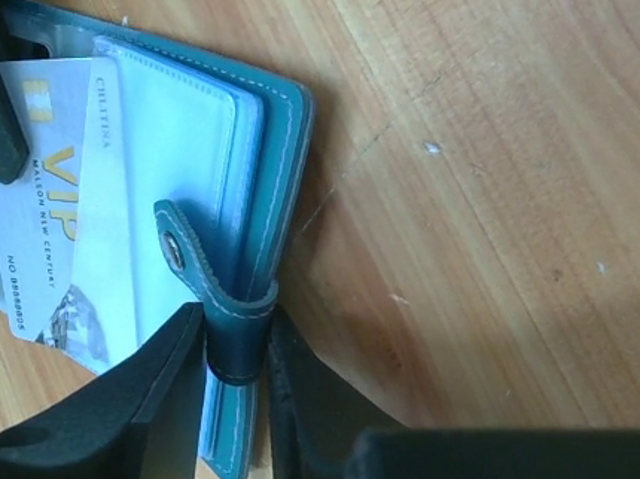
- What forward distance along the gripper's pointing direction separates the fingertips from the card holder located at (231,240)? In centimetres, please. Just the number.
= 0.9
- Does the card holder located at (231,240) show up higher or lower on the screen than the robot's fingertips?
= higher
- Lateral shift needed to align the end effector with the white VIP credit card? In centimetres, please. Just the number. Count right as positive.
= -5.0
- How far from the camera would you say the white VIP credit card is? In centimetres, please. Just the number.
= 18.0
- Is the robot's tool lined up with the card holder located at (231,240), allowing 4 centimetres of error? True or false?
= true
